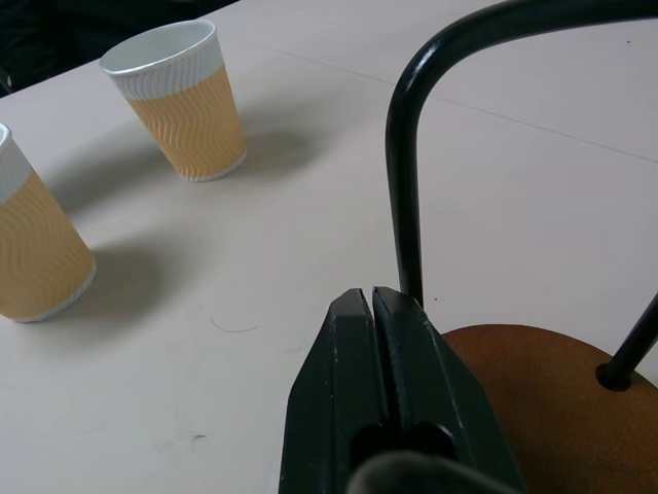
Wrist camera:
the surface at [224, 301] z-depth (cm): 20.7
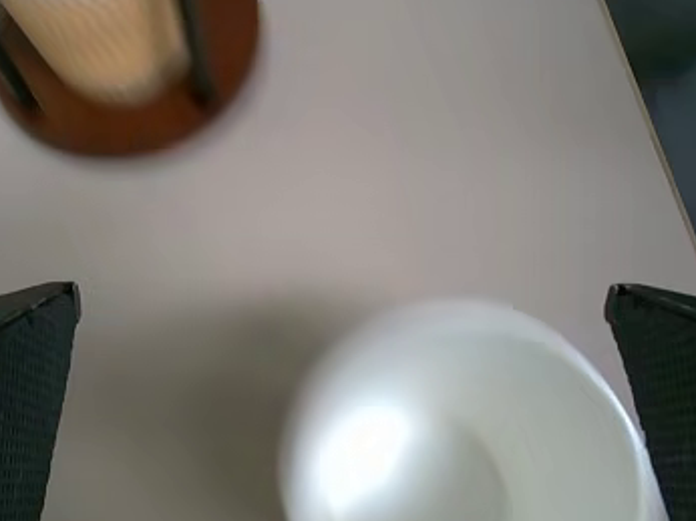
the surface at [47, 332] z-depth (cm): 8.8
